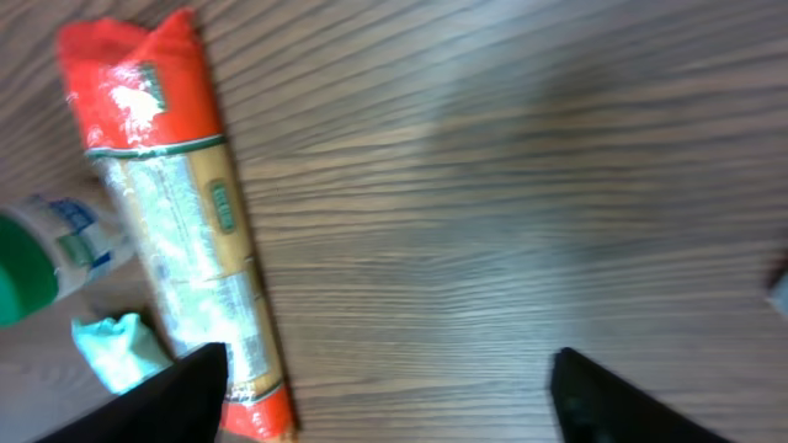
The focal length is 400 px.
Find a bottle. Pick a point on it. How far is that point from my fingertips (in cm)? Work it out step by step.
Where the fingertips would meet: pixel (389, 366), depth ≈ 9.5 cm
Bottle: pixel (67, 244), depth ≈ 24.0 cm
Forward = object depth - fingertip depth = 24.0 - 9.5 = 14.5 cm
Right of the fingertips ≈ -19.7 cm
Down from the fingertips ≈ -2.0 cm
Straight-line distance = √(forward² + right² + down²) = √(14.5² + (-19.7)² + (-2.0)²) = 24.5 cm
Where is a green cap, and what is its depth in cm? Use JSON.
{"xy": [28, 281], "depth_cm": 22.3}
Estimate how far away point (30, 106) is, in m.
0.274
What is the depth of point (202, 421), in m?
0.083
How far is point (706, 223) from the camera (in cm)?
17.3
